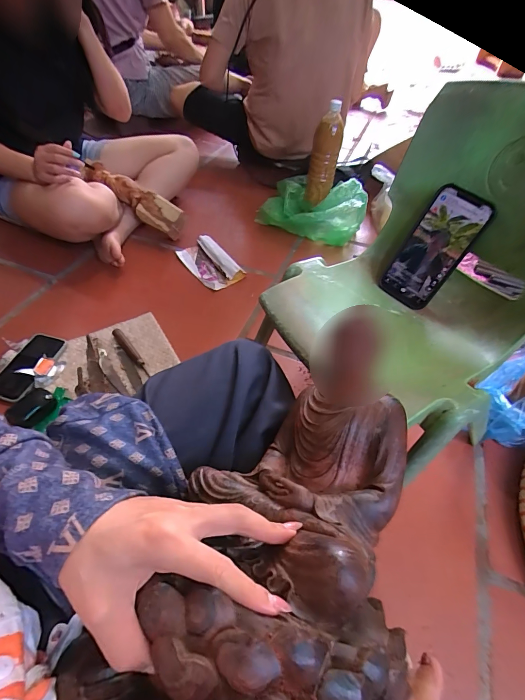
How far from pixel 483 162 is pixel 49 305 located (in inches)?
34.57

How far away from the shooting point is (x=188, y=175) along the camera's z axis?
1063mm

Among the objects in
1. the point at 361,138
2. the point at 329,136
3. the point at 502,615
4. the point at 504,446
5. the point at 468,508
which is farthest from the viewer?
the point at 361,138

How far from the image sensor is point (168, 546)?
202 mm

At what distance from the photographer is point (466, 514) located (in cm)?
55.0

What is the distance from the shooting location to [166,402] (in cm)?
38.9

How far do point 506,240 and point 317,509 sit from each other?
16.13 inches

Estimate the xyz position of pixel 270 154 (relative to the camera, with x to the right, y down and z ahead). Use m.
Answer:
(0.026, -0.685, 1.208)

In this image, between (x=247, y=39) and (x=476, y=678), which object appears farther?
(x=247, y=39)

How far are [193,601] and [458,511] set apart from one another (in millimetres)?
513

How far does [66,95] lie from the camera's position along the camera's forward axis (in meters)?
0.908

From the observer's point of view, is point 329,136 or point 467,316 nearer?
point 467,316

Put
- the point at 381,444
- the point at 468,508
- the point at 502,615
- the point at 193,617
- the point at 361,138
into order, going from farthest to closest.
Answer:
1. the point at 361,138
2. the point at 468,508
3. the point at 502,615
4. the point at 381,444
5. the point at 193,617

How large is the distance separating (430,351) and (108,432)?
0.396m

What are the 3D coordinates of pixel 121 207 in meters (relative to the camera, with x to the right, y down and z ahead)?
(-0.393, -0.397, 0.960)

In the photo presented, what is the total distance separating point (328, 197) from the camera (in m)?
0.964

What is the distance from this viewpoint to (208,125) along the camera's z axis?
126.2 cm

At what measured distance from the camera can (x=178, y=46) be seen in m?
1.222

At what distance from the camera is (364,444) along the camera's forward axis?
1.015ft

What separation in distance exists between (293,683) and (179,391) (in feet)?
0.901

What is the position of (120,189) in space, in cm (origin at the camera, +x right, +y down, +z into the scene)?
(-37.9, -42.7, 91.9)

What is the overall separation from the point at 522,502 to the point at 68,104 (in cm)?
135.2

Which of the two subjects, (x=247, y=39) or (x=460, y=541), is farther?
(x=247, y=39)
